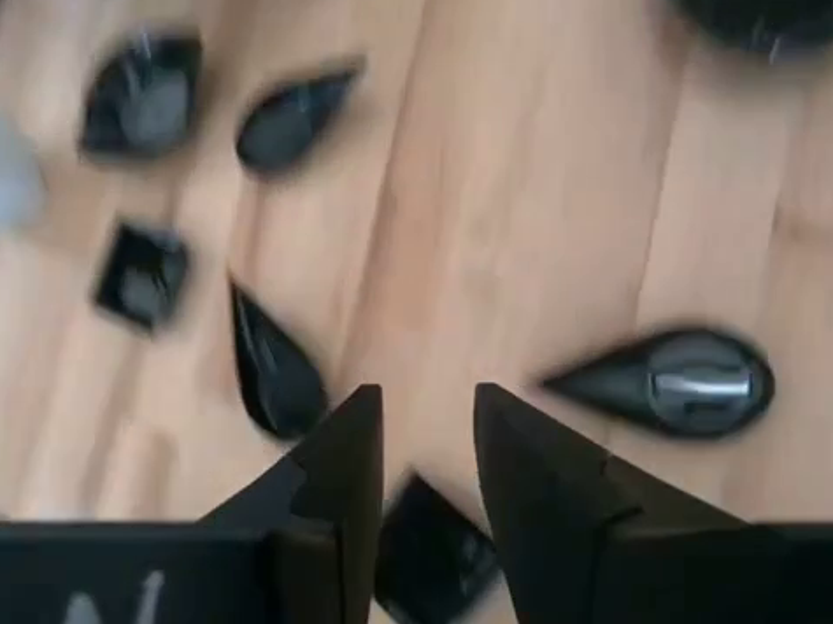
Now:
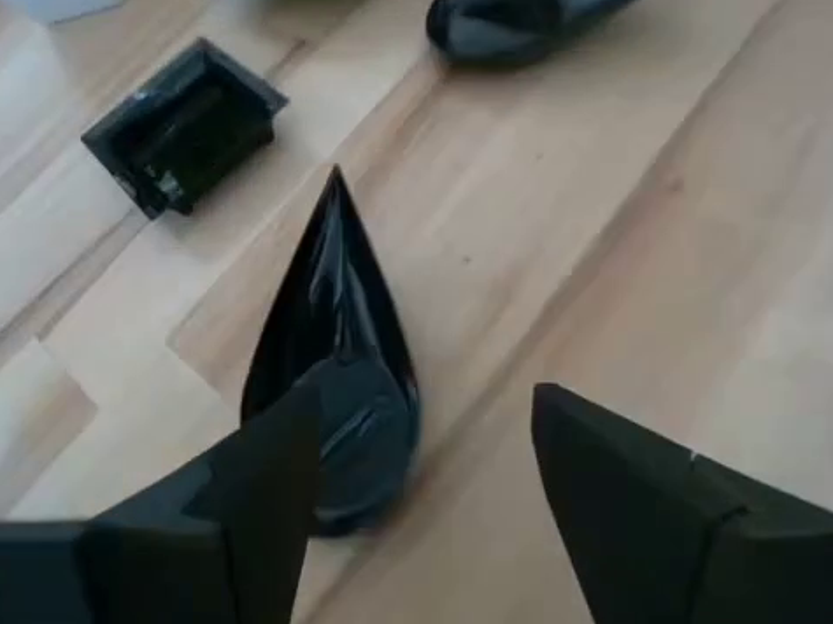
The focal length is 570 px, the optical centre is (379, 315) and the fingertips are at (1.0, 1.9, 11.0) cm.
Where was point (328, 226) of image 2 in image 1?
[240, 308]
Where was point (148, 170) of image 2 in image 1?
[130, 302]
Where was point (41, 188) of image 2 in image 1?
[75, 336]
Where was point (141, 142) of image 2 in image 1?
[119, 288]
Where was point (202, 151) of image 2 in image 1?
[154, 280]
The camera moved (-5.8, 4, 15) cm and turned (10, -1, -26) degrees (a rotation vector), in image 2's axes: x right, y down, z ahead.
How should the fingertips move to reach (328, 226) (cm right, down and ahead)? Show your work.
Match in image 1: (240, 308)
Lens distortion: small
With the camera's turn undone = (240, 308) rotated by (-10, 1, 26) degrees = (245, 346)
Parallax in y = 346 - 226 = 120 px
Pixels from centre = 346 - 315 = 31 px
Depth = (focal length * move down - pixels from centre * move ahead) / parallax = (570 * 4 - 31 * 15) / 120 = (2280 - 465) / 120 = 1815 / 120 = 15.1 cm
Right of the camera = (x - centre x) * depth / focal length = (328 - 379) * 15.1 / 570 = -1.4 cm
Down from the camera = (y - centre y) * depth / focal length = (226 - 315) * 15.1 / 570 = -2.4 cm
From the fingertips = (right, down, depth) - fingertips = (-1.4, -2.4, 15.1) - (1.0, 1.9, 11.0) = (-2.4, -4.3, 4.1) cm
If I closed now, would that point be between the fingertips? no
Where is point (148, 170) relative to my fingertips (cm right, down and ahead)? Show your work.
Match in image 1: (130, 302)
Lens distortion: small
With the camera's turn undone = (130, 302) rotated by (-10, 1, 26) degrees = (151, 293)
Parallax in y = 293 - 170 = 123 px
Pixels from centre = 293 - 315 = -22 px
Depth = (focal length * move down - pixels from centre * move ahead) / parallax = (570 * 4 - (-22) * 15) / 123 = (2280 - (-330)) / 123 = 2610 / 123 = 21.2 cm
Right of the camera = (x - centre x) * depth / focal length = (148 - 379) * 21.2 / 570 = -8.6 cm
Down from the camera = (y - centre y) * depth / focal length = (170 - 315) * 21.2 / 570 = -5.4 cm
From the fingertips = (right, down, depth) - fingertips = (-8.6, -5.4, 21.2) - (1.0, 1.9, 11.0) = (-9.6, -7.3, 10.2) cm
If I closed now, would that point be between the fingertips? no
